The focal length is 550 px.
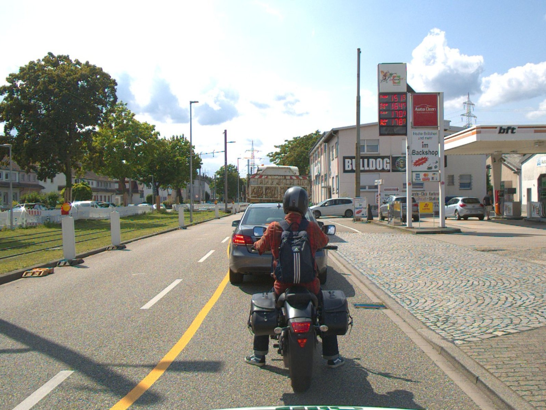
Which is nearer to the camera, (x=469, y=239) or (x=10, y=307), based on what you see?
(x=10, y=307)

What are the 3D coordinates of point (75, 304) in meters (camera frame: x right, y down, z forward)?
(-3.03, 1.46, 8.60)

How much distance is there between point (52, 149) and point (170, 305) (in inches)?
1371

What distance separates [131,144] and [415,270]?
49491mm

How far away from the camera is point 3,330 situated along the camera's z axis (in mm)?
6876

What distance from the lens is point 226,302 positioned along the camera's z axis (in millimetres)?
8550

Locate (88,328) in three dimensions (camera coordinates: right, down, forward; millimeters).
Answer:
(-2275, 1446, 6888)

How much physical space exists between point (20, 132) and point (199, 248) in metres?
31.0

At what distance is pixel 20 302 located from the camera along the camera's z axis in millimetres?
9110

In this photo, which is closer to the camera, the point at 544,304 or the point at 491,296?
the point at 544,304

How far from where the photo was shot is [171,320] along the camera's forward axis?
713 cm

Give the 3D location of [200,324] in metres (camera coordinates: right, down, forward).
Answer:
(-0.93, 1.45, 7.05)

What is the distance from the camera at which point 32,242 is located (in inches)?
904

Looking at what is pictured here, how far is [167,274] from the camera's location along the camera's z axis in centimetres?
1165

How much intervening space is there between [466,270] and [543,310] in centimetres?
379

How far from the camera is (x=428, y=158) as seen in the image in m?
25.5

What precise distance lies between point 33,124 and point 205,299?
114 feet

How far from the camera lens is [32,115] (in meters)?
39.5

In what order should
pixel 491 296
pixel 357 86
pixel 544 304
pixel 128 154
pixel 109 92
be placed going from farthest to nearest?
1. pixel 128 154
2. pixel 109 92
3. pixel 357 86
4. pixel 491 296
5. pixel 544 304

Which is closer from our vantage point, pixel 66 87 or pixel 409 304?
pixel 409 304

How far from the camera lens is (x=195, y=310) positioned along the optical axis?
7.94 meters

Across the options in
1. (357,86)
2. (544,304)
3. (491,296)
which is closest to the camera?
(544,304)

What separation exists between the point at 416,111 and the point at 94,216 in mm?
29806
